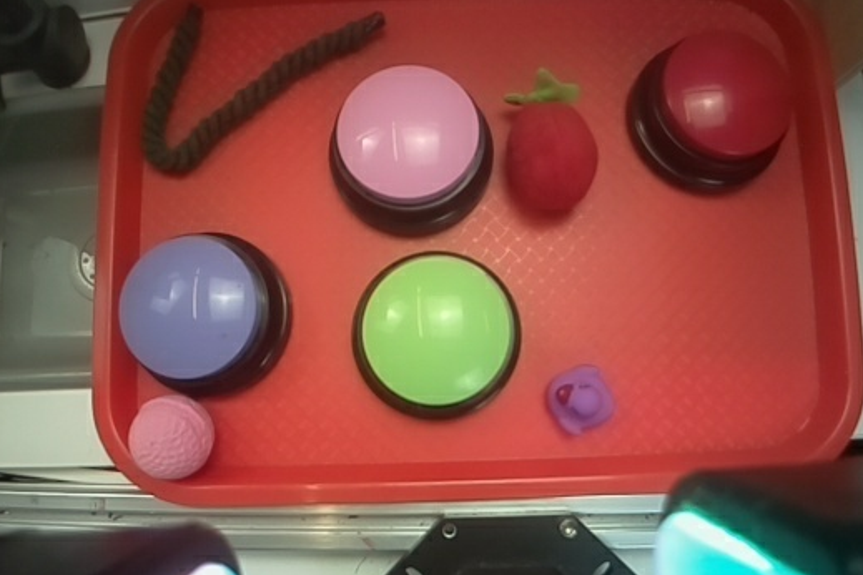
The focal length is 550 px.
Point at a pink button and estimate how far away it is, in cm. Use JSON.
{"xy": [411, 142], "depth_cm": 26.8}
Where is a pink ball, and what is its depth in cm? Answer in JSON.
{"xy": [172, 436], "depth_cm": 25.1}
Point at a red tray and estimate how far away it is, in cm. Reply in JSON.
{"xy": [817, 206], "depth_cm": 29.9}
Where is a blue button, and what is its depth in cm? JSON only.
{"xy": [202, 306], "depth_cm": 25.3}
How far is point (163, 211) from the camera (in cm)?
29.7
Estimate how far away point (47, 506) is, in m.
0.29
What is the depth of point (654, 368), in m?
0.30
